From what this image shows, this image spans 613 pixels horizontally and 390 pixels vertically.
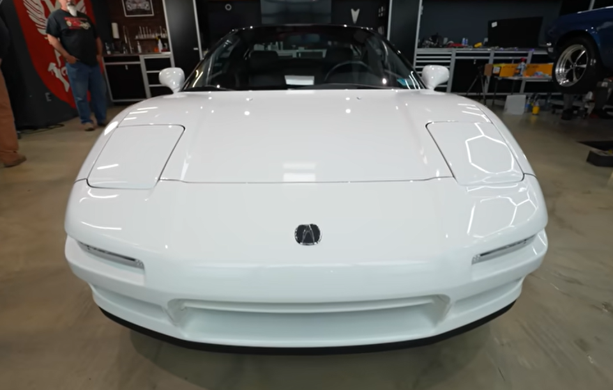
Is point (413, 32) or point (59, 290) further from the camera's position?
point (413, 32)

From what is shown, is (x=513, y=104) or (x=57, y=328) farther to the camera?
(x=513, y=104)

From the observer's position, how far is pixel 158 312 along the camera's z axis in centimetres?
93

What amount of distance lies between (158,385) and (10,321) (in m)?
0.78

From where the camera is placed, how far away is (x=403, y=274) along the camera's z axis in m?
0.84

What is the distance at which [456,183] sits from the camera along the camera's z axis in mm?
1009

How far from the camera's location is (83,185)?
1.05m

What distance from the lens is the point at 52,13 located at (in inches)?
171

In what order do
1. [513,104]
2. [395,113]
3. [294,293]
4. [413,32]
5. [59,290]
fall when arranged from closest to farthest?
[294,293] < [395,113] < [59,290] < [513,104] < [413,32]

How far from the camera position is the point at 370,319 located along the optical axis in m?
0.91

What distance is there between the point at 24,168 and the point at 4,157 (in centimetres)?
23

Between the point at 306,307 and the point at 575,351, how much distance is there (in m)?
1.03

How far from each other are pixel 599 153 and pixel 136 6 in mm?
8198

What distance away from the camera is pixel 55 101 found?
17.5ft

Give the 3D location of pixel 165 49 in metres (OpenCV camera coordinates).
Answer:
(-2.94, -3.02, 7.51)

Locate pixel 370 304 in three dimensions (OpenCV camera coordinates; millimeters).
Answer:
(153, 263, 868)

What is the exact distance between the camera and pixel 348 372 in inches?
45.3

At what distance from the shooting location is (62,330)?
4.50ft

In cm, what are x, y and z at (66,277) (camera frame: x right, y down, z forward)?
(-113, 39, 170)

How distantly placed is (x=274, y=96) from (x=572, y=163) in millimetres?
3164

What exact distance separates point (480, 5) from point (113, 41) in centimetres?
781

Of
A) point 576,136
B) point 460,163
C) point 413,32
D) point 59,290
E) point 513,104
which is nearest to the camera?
point 460,163

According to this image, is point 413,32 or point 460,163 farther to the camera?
point 413,32
